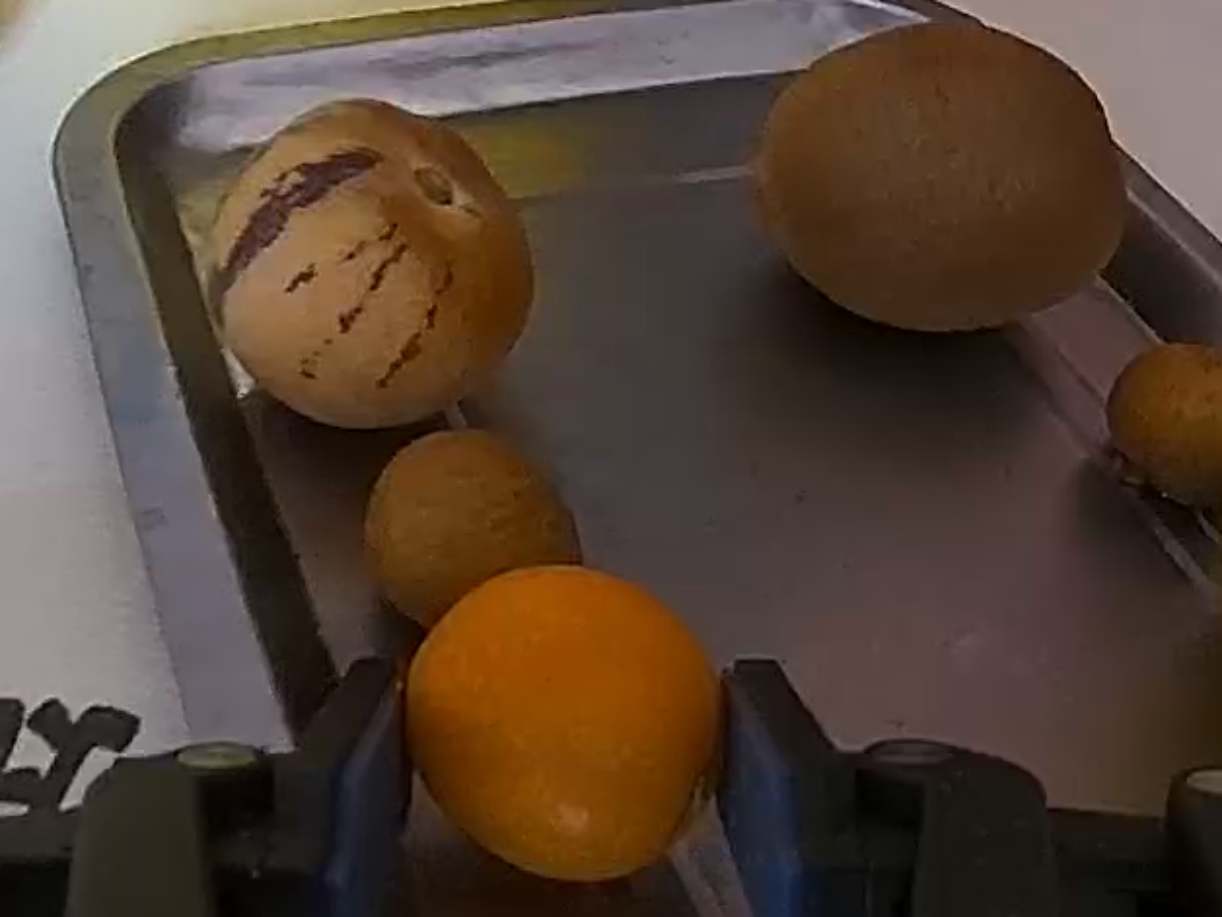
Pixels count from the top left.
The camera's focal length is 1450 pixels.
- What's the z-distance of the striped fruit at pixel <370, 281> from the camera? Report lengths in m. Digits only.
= 0.195
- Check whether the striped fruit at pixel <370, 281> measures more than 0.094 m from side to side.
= No.
